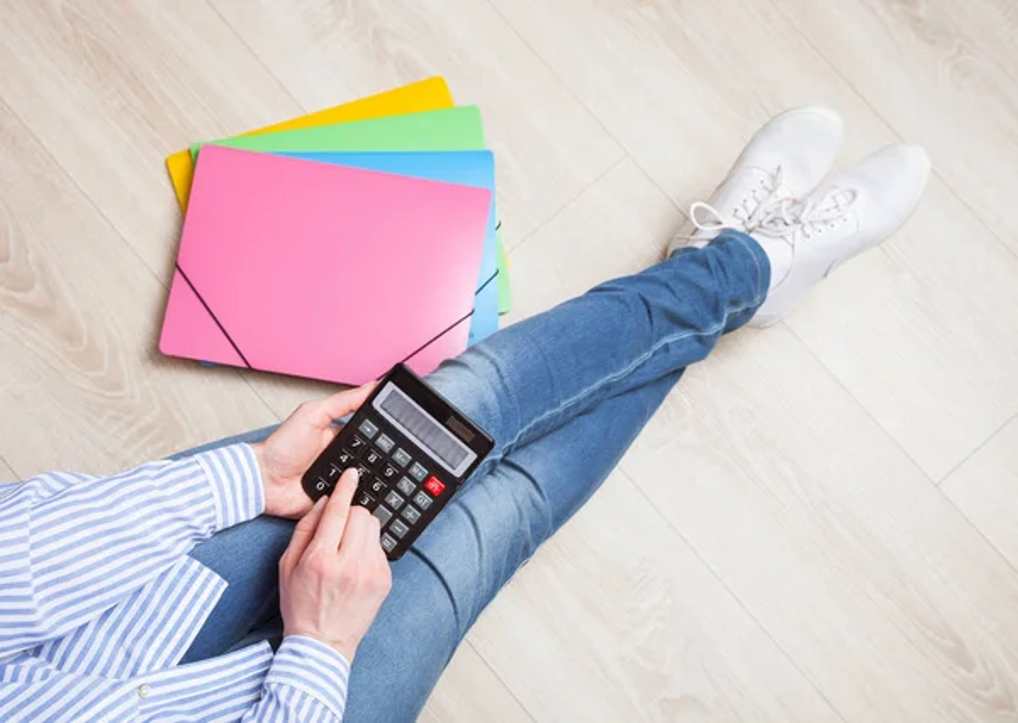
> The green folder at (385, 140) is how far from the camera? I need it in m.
1.56 metres
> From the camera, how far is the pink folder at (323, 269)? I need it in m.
1.52 metres
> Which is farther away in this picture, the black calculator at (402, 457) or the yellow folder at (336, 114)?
the yellow folder
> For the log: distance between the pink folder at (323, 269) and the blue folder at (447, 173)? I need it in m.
0.17 metres
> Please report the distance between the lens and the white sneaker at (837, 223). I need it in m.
1.54 metres
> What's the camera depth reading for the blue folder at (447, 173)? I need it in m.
1.55 metres
